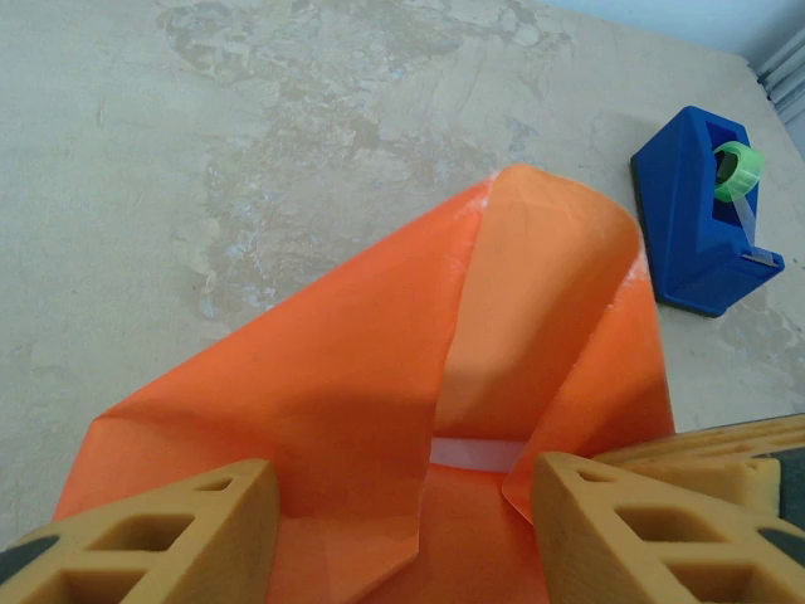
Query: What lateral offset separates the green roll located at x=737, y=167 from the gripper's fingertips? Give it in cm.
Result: 24.6 cm to the right.
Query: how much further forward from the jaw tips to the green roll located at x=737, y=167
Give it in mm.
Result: 293 mm.
